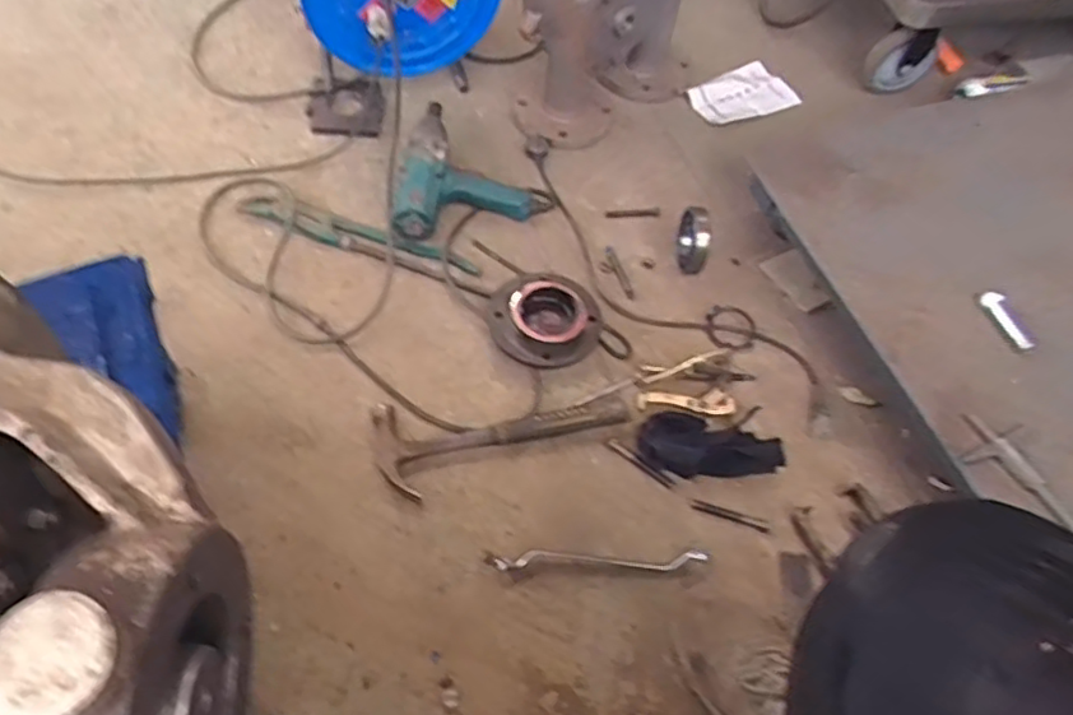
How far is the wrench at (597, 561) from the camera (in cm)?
85.2
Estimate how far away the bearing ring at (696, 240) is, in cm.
107.0
